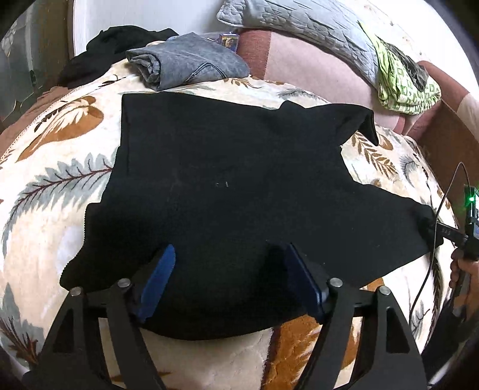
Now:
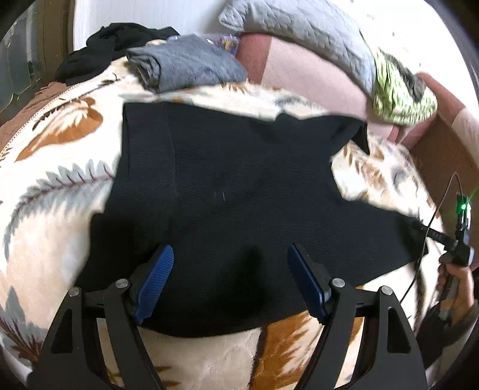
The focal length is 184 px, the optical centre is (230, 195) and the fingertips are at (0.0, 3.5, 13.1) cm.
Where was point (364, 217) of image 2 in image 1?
[377, 206]
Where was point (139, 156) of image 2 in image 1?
[139, 148]
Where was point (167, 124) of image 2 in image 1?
[168, 116]
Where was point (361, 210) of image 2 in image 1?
[373, 199]
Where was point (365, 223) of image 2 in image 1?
[380, 210]
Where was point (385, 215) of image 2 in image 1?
[398, 203]
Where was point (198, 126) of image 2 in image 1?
[200, 116]
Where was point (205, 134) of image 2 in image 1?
[207, 122]
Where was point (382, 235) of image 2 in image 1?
[398, 223]
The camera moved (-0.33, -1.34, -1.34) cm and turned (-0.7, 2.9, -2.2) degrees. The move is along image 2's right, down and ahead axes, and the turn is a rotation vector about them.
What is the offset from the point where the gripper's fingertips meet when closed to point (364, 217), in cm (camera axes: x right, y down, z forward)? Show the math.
In image 1: (377, 206)
Lens distortion: too large to triangulate
Depth by eye ≈ 20.0 cm
Right of the camera ≈ 18.3 cm
Down from the camera ≈ 3.0 cm
From the fingertips = (right, down, depth) - fingertips = (18.3, 3.0, 20.0) - (0.0, 3.5, 13.1) = (18.3, -0.5, 6.9) cm
If I closed now, would that point be between the fingertips? no
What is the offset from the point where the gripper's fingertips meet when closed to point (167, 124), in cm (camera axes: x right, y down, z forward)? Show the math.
In image 1: (168, 116)
Lens distortion: too large to triangulate
Depth by eye ≈ 20.1 cm
Right of the camera ≈ -7.6 cm
Down from the camera ≈ -8.5 cm
From the fingertips = (right, down, depth) - fingertips = (-7.6, -8.5, 20.1) - (0.0, 3.5, 13.1) = (-7.6, -12.0, 7.0) cm
If I closed now, would that point be between the fingertips? no
